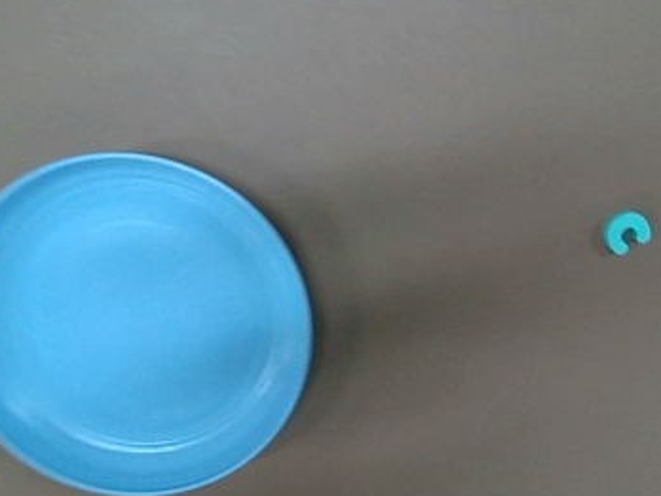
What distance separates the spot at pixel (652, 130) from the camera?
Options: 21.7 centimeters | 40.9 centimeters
40.9 centimeters
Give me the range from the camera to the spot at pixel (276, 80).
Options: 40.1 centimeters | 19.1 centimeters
40.1 centimeters
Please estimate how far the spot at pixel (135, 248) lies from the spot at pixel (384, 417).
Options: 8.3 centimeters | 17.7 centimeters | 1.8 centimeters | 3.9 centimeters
17.7 centimeters
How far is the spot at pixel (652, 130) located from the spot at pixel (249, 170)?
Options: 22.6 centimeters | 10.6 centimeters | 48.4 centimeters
22.6 centimeters
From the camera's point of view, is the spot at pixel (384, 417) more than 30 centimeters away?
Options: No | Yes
Yes
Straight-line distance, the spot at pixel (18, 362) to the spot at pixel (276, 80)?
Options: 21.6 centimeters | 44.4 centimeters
21.6 centimeters
